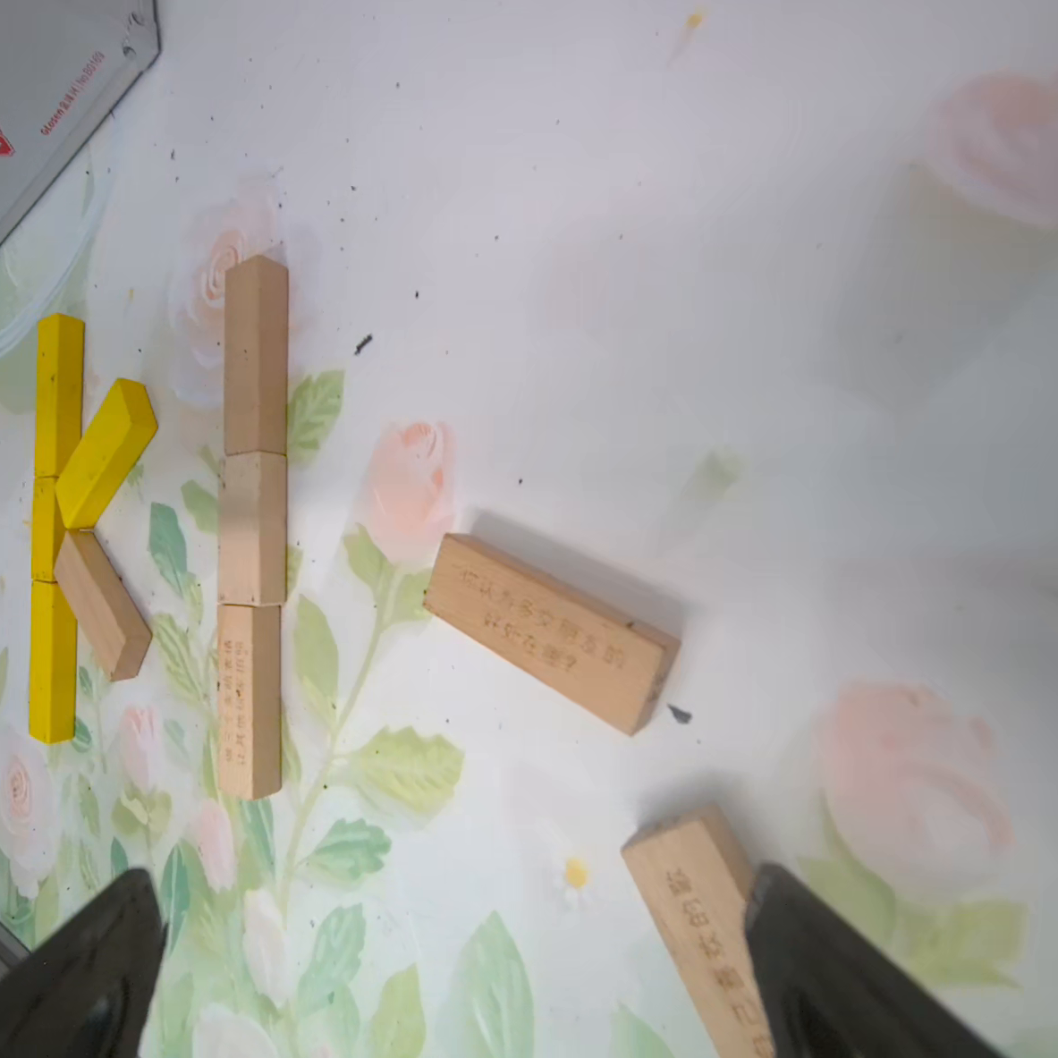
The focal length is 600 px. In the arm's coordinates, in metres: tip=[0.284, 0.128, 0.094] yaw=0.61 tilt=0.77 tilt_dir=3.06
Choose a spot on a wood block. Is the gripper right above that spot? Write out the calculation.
Wood block: at (605, 658)
Going straight down, the gripper lands at: (649, 738)
Gap right in the picture ~ -0.007 m
Gap up in the picture ~ 0.022 m
Picture right, in the arm's axes = (cos(yaw), sin(yaw)) = (cos(0.61), sin(0.61)) = (0.820, 0.573)
Picture up, in the arm's axes = (-sin(yaw), cos(yaw)) = (-0.573, 0.820)
Move = gap right * picture right + gap up * picture up = -0.007 * (0.820, 0.573) + 0.022 * (-0.573, 0.820) = (-0.018, 0.014) m
Goal = tip + move = (0.284, 0.128) + (-0.018, 0.014) = (0.266, 0.142) m
Length of the move = sqrt((-0.018)**2 + 0.014**2) = 0.023 m
Lined up (within 0.02 m)? 0.023 >= 0.02, so no
